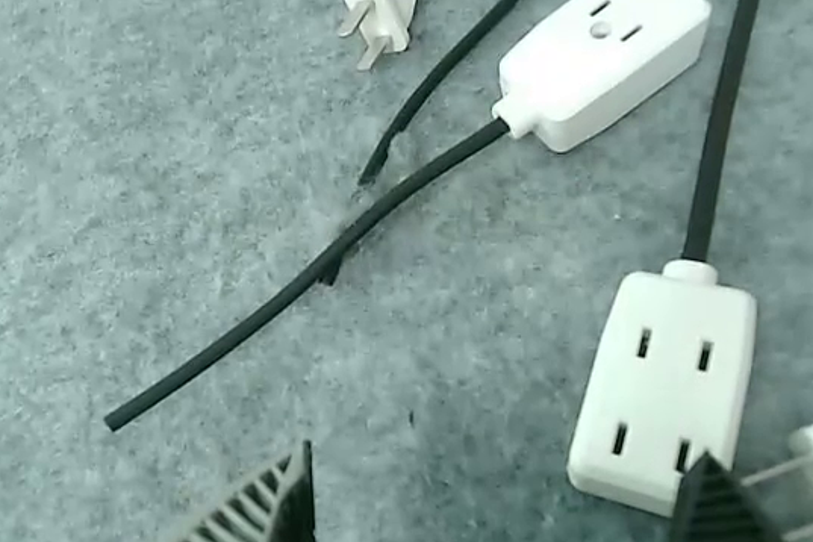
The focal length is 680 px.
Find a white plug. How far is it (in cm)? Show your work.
Position in the image: (379, 2)
Opposite edges: (344, 19), (407, 27)
Span in the image = sqrt((407 - 344)**2 + (27 - 19)**2) = 64 px
True span ~ 2.0 cm
Distance from the camera = focal length * true span / span in the image = 680 * 2.0 / 64 = 21.2 cm
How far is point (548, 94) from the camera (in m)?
0.18
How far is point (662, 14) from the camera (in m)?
0.17
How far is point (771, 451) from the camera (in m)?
0.15
